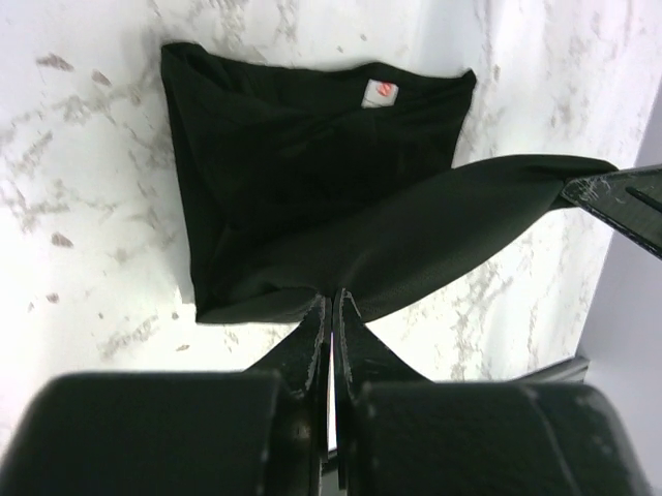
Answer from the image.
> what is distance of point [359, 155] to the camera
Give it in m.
Approximately 0.305 m.
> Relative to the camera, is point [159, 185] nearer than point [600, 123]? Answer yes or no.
yes
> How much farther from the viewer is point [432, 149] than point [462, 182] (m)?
Roughly 0.132 m farther from the camera.
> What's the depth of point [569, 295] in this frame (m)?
Roughly 0.631 m from the viewpoint.
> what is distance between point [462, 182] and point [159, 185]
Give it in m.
Close to 0.176 m.
